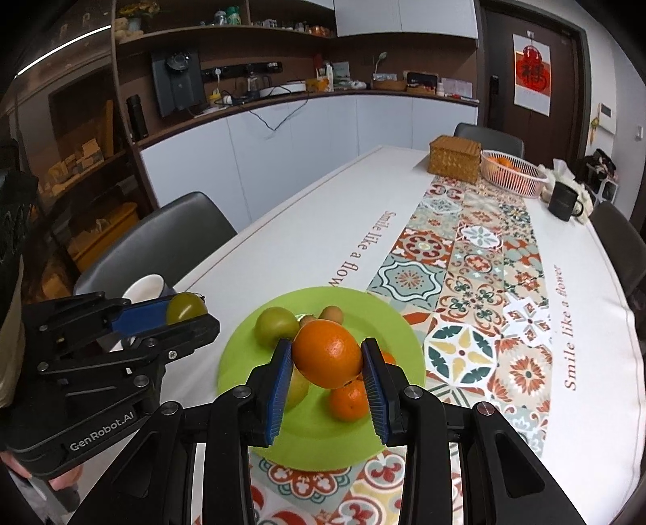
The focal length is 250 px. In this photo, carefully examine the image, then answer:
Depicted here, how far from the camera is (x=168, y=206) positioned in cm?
42.4

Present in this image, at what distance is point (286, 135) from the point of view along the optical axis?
3.664ft

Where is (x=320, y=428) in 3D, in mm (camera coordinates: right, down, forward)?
(-6, 143, 207)

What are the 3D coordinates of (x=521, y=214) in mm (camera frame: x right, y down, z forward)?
(497, -163, 480)

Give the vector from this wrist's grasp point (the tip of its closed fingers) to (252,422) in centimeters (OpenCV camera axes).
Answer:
(-2.5, 1.0, -6.2)

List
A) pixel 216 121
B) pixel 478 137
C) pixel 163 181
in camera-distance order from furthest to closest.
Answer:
pixel 478 137, pixel 216 121, pixel 163 181

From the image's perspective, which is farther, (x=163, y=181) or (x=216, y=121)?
(x=216, y=121)

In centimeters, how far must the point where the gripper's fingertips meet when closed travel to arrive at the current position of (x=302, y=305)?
18.5

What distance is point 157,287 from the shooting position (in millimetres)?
271

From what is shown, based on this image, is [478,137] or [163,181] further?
[478,137]

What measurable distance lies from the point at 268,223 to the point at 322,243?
150 millimetres

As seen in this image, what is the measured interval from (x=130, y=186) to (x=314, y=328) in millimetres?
1558

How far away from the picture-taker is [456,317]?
29.0 cm

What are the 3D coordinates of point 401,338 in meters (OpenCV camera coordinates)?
(0.083, 0.067, 0.261)

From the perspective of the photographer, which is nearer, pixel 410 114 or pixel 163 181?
pixel 163 181

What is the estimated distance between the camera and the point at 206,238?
47.5cm

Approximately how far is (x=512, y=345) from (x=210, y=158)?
1.07m

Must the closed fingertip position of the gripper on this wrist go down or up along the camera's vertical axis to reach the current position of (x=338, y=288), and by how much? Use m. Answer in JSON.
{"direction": "up", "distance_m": 0.024}

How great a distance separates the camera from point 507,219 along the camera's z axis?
0.46m

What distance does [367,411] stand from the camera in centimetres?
20.0

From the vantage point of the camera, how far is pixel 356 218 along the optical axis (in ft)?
1.61

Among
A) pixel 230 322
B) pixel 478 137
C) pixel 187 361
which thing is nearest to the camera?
pixel 187 361

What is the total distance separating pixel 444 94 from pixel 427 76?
198mm

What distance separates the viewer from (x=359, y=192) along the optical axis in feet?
1.92

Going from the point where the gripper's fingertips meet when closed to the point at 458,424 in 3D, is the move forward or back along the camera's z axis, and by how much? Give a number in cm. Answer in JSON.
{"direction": "back", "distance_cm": 6.7}

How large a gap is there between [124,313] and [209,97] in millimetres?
1425

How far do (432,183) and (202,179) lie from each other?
2.712 feet
